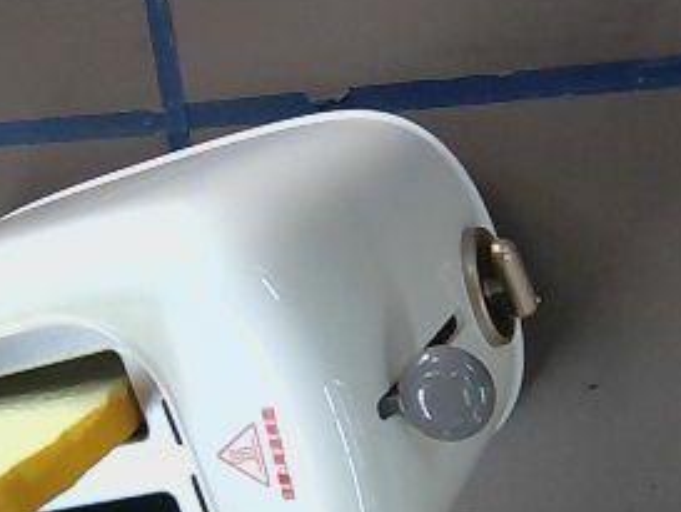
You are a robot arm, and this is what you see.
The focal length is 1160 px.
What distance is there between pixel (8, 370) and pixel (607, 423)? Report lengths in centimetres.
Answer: 22.7
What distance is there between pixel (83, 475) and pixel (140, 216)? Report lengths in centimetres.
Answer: 7.5
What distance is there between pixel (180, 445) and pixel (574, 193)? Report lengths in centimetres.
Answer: 18.1
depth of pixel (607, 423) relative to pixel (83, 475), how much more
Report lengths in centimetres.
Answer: 11.8
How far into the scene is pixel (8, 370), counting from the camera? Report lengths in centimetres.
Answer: 30.7
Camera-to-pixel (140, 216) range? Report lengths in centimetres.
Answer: 29.9
